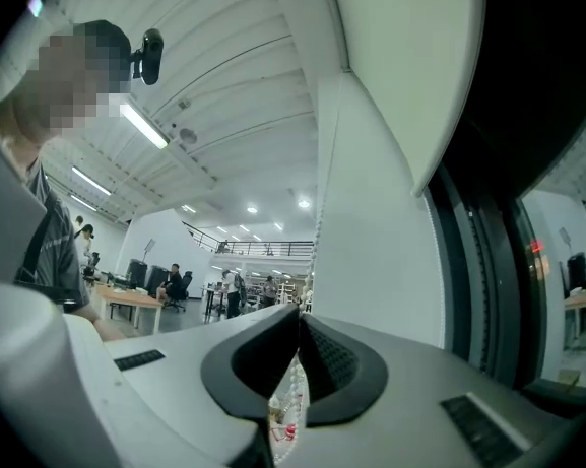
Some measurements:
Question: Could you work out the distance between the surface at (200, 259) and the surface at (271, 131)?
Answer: 4.24m

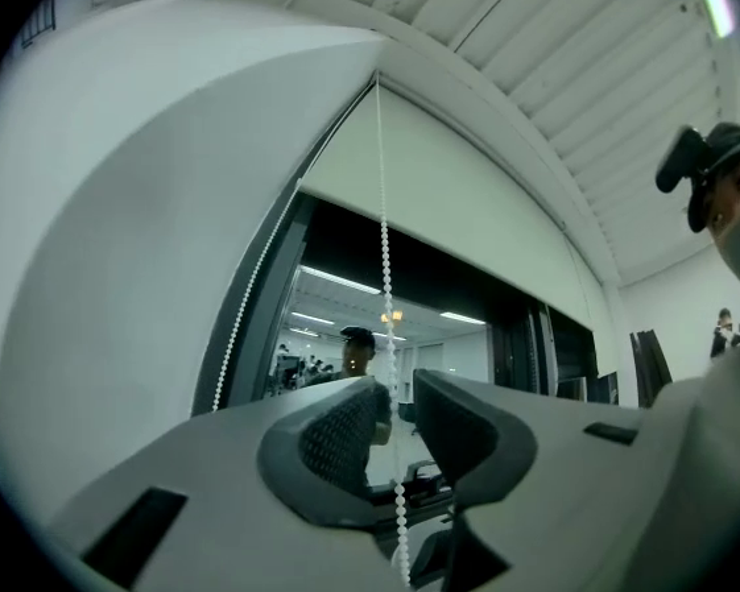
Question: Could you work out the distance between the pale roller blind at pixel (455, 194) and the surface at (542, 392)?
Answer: 0.73m

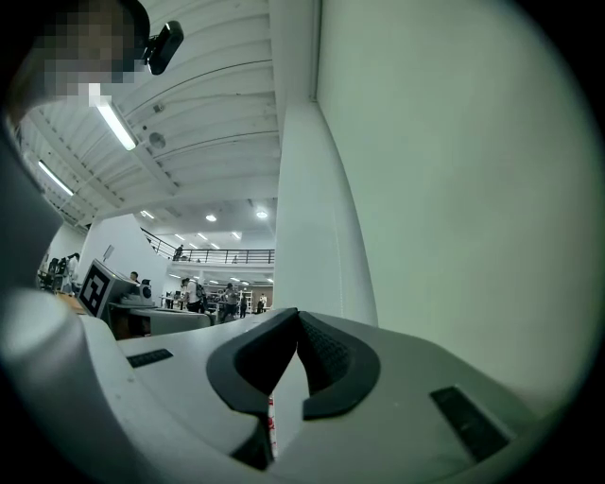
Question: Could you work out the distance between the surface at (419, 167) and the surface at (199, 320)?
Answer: 0.34m

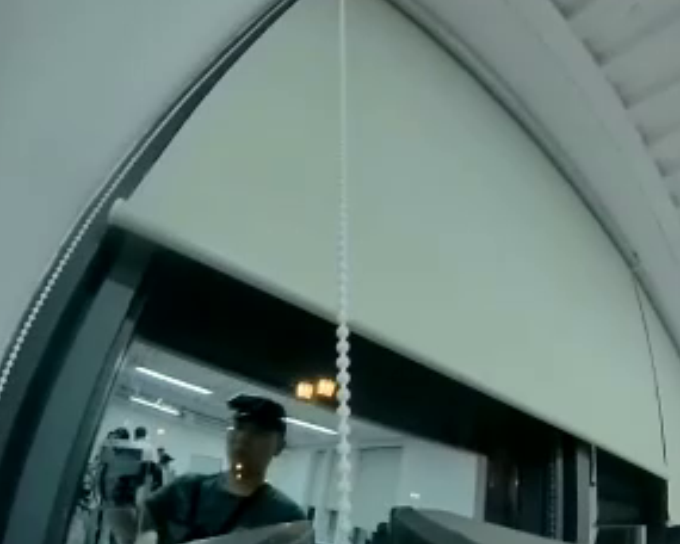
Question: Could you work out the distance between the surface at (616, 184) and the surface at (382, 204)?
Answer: 1.23m

